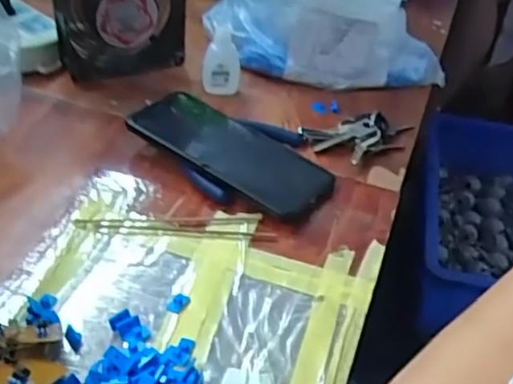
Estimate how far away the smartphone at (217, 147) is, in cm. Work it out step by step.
Edges: (152, 103), (320, 205)
Actual size across the line of sight: about 16.8 cm
Apparent size = sqrt((320 - 152)^2 + (205 - 103)^2) = 197 px
Focal length: about 640 px
Distance = focal length * actual size / apparent size = 640 * 16.8 / 197 = 54.6 cm
